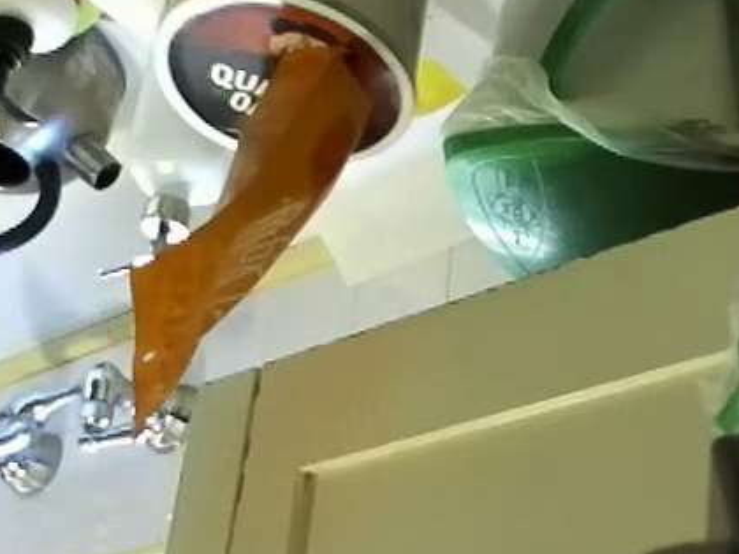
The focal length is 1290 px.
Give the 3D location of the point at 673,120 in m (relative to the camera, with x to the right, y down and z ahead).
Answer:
(0.165, -0.085, 0.693)

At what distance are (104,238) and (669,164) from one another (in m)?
0.823

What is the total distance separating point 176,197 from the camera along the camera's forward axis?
3.125 ft

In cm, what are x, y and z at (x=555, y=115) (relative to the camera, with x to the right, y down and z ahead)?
(10.2, -8.8, 70.6)

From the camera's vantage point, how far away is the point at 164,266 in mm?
577

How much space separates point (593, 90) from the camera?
713 mm

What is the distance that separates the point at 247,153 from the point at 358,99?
70 millimetres

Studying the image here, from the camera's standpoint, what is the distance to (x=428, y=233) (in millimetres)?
1197

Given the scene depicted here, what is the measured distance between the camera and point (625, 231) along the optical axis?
28.97 inches

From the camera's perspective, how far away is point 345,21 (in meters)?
0.637

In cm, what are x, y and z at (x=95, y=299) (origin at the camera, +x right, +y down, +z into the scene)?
(-28.8, 2.8, 145.5)

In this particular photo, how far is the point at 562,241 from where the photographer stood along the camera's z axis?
0.774 m

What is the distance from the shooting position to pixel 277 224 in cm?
63.0

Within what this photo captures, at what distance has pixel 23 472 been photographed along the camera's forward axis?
1.382 metres
